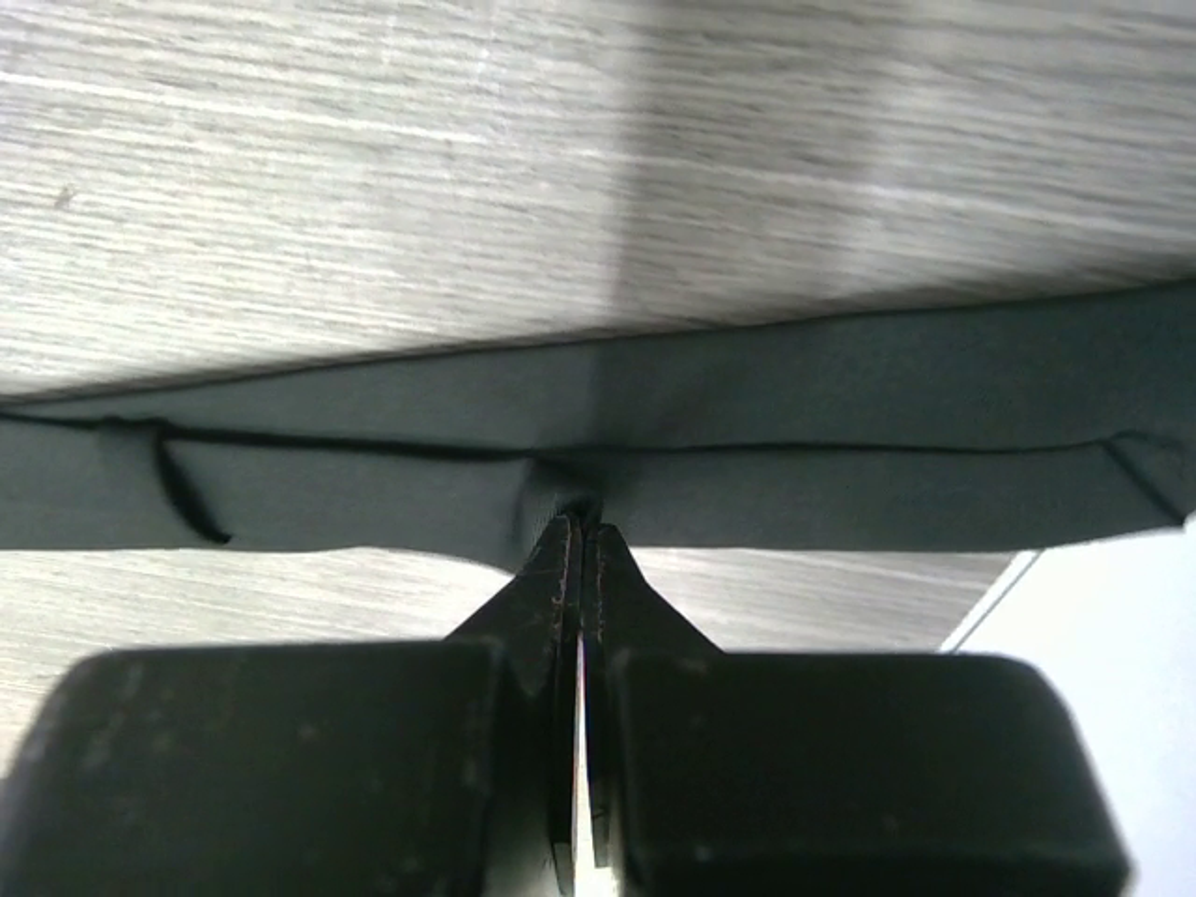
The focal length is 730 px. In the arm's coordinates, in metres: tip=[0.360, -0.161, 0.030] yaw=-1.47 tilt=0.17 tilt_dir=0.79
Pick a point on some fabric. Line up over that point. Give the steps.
Fabric: at (1023, 425)
Where the gripper would land: (594, 493)
Offset right in the image ≈ 0.081 m
Offset up in the image ≈ 0.026 m
Image right, in the arm's axes = (cos(yaw), sin(yaw)) = (cos(-1.47), sin(-1.47)) = (0.101, -0.995)
Image up, in the arm's axes = (-sin(yaw), cos(yaw)) = (0.995, 0.101)
Move = offset right * image right + offset up * image up = 0.081 * (0.101, -0.995) + 0.026 * (0.995, 0.101) = (0.034, -0.078) m
Goal = tip + move = (0.360, -0.161) + (0.034, -0.078) = (0.394, -0.239) m
Length of the move = sqrt(0.034^2 + (-0.078)^2) = 0.085 m
Lined up before moving (within 0.02 m)? 0.085 >= 0.02, so no
